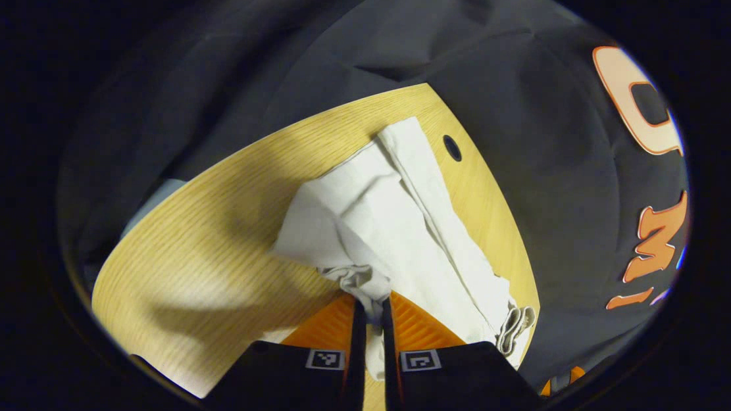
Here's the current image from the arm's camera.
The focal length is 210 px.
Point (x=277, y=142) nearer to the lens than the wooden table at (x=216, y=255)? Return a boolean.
False
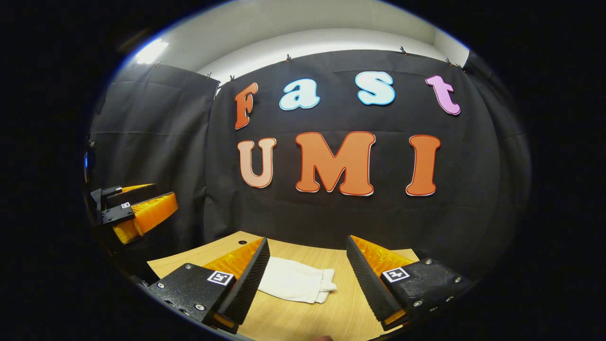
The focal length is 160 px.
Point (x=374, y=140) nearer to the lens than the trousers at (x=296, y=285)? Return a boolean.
False
